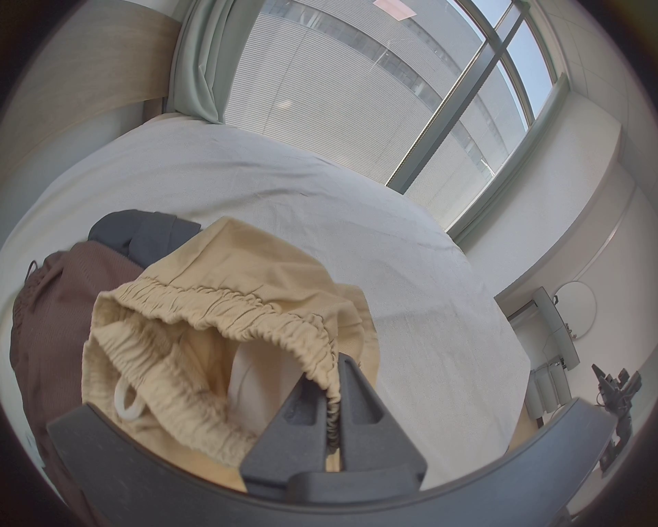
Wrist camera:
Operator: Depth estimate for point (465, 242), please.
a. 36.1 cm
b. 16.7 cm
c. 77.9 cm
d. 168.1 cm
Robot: d.
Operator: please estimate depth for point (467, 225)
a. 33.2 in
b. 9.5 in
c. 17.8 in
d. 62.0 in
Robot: d.
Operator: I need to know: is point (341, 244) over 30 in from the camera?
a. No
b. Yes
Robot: a.
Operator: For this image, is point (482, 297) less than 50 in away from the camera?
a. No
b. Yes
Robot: b.
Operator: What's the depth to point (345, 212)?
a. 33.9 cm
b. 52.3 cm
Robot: b.
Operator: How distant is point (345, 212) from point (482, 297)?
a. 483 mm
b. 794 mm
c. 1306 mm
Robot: b.
